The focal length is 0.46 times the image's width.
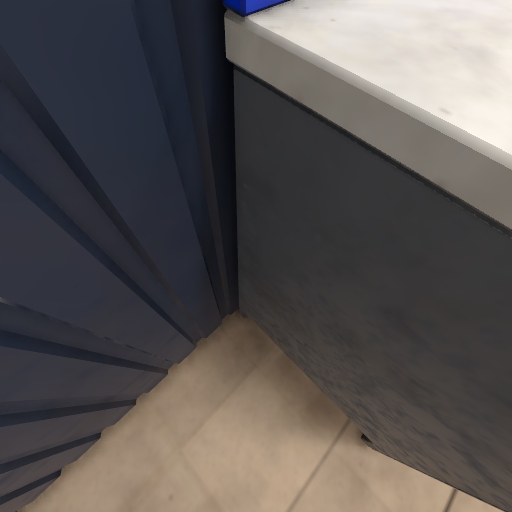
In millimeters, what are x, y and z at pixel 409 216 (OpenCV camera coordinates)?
(117, -30, 190)

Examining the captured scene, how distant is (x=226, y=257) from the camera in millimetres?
547

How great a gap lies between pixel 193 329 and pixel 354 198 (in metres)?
0.68

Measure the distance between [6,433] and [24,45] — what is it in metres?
0.52

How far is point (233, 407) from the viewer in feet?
2.69

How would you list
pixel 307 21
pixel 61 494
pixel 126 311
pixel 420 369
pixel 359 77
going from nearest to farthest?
pixel 359 77, pixel 307 21, pixel 420 369, pixel 126 311, pixel 61 494

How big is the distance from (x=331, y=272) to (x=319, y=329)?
192mm

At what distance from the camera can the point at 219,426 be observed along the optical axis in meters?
0.79

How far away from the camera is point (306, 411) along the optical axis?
826 mm

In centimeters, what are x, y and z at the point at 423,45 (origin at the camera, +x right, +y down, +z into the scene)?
(12.2, -15.3, 18.1)

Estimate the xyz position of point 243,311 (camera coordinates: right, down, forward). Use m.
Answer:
(-0.044, 0.197, 0.883)

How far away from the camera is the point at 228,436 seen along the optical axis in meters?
0.78

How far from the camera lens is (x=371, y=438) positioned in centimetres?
69.7

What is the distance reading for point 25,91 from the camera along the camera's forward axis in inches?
5.99

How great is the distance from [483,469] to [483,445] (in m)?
0.08

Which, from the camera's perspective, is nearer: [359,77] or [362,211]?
[359,77]

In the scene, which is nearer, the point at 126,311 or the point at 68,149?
the point at 68,149

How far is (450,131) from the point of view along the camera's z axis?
13.8cm

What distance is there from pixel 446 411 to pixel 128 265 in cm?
46.7

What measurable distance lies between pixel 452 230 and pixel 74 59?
27.2 cm

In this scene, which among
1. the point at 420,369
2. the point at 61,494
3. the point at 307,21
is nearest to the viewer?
the point at 307,21

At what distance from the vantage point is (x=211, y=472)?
740 millimetres

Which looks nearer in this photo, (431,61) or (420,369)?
(431,61)
